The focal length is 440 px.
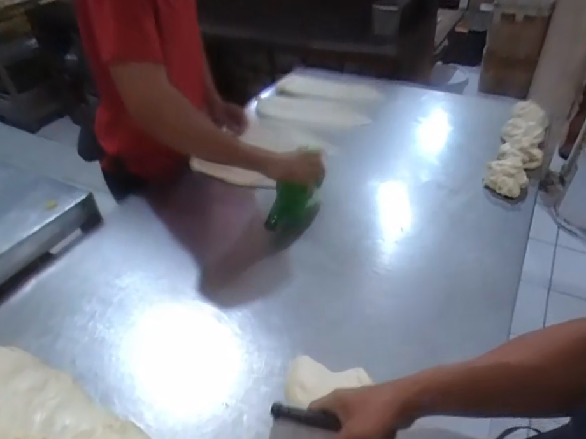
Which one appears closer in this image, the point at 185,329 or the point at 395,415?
the point at 395,415

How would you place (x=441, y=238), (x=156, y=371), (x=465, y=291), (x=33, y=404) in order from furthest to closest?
(x=441, y=238), (x=465, y=291), (x=156, y=371), (x=33, y=404)

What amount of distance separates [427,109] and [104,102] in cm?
96.0

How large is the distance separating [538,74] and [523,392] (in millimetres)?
2227

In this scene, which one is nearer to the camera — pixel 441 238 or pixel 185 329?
pixel 185 329

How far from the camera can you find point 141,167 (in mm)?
1135

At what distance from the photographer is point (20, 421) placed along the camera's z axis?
2.004 feet

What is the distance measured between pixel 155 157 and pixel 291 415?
29.59 inches

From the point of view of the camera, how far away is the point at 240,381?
70.8cm

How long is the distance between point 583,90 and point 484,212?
192.4 centimetres

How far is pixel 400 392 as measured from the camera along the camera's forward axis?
51.0cm

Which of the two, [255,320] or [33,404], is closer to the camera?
[33,404]

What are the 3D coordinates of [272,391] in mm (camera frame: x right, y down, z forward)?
(-30, 266, 676)

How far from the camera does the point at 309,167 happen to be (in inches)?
42.75

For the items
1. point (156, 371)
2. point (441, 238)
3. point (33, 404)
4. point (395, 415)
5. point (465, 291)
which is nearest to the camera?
point (395, 415)

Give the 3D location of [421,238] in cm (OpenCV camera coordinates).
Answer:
(28.4, 4.3, 95.2)

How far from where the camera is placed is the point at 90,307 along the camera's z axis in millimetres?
855

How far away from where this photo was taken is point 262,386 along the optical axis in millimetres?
693

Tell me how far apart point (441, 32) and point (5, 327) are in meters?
2.582

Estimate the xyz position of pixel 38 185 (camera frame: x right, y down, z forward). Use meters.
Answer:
(-0.579, -0.078, 1.016)

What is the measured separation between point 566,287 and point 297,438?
184.1cm

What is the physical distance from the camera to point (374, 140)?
1407mm

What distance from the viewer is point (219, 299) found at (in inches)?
31.98
